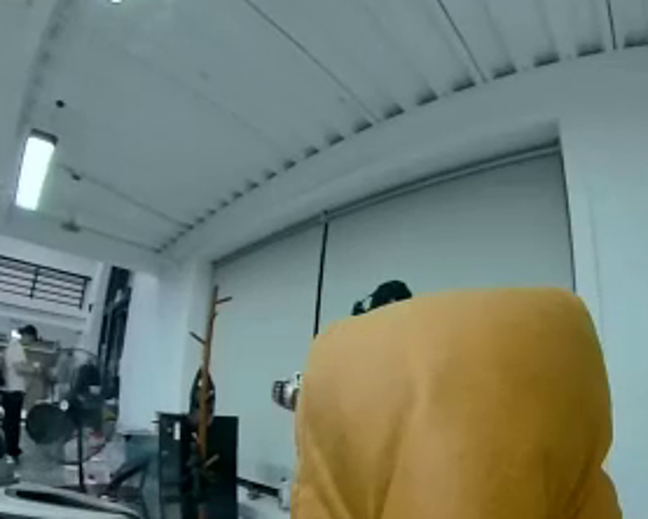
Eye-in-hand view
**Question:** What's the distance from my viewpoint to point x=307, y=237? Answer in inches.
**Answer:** 115.6

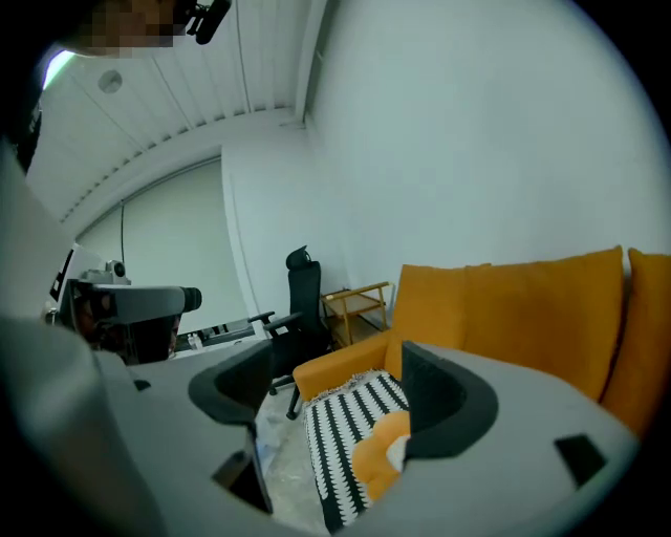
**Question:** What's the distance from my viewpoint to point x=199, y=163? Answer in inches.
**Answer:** 53.0

